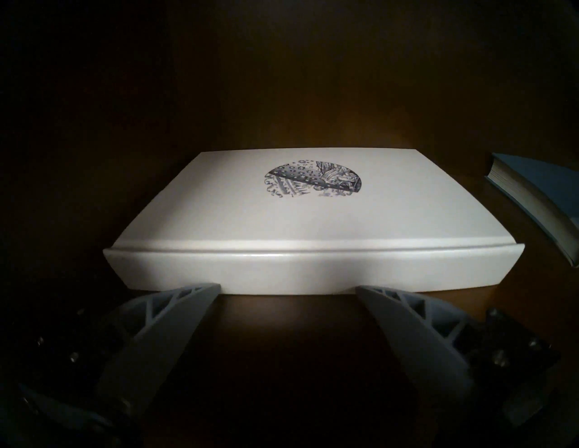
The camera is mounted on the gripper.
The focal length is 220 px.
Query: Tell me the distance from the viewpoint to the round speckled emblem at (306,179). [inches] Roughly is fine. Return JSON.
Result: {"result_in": 7}
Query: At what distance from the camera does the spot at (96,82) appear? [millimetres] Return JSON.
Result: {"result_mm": 102}
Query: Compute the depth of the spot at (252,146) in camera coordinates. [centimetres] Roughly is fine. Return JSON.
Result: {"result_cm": 23}
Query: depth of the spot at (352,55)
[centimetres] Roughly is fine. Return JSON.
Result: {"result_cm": 18}
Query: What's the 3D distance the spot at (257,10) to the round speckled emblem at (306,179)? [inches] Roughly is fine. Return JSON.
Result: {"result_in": 6}
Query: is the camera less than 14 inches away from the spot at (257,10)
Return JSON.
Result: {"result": true}
